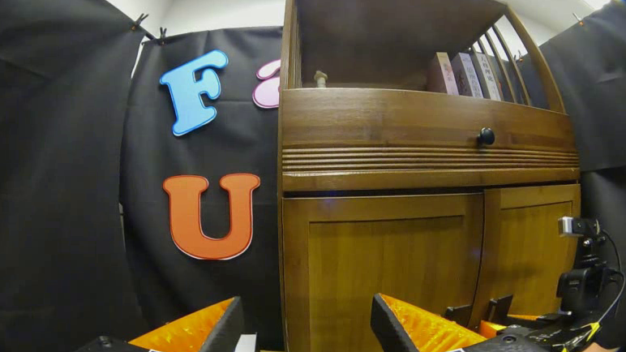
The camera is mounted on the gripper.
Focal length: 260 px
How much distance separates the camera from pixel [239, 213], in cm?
74.9 centimetres

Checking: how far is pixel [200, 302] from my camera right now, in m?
0.691 metres

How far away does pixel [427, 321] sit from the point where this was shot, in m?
0.100 metres

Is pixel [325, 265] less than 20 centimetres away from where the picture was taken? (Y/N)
N

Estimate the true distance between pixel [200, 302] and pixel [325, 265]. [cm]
65.3 centimetres

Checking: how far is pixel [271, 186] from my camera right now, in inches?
30.2 inches

